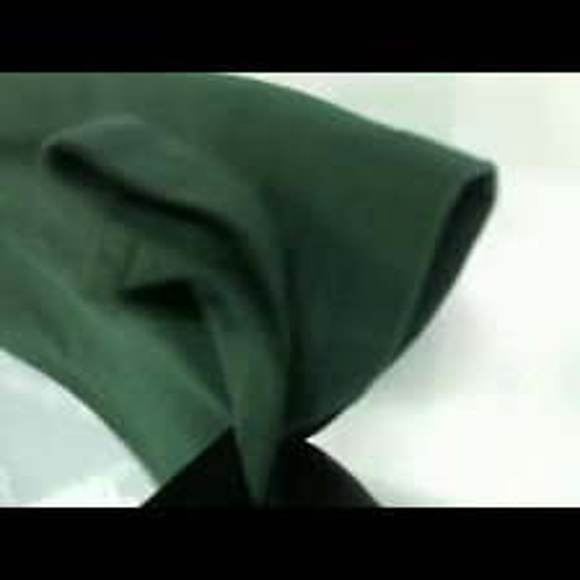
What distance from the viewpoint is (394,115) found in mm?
181

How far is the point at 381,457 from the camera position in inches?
9.59

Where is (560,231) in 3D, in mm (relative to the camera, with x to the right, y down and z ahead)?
(86, -25, 166)

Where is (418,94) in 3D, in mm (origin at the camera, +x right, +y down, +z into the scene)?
(49, -67, 174)

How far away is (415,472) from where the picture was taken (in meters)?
0.237

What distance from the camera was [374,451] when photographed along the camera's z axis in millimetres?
244

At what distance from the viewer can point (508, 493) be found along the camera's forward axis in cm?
21.5

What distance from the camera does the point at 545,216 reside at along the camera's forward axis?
0.546ft

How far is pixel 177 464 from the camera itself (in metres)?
0.269

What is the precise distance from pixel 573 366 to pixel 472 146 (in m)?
0.074

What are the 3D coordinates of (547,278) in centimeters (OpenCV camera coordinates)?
(8.6, -1.3, 17.4)

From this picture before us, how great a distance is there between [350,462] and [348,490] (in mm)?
119

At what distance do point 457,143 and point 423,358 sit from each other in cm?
7.5

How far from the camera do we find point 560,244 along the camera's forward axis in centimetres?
16.8

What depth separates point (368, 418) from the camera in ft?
0.783

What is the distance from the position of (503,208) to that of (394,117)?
0.043 metres
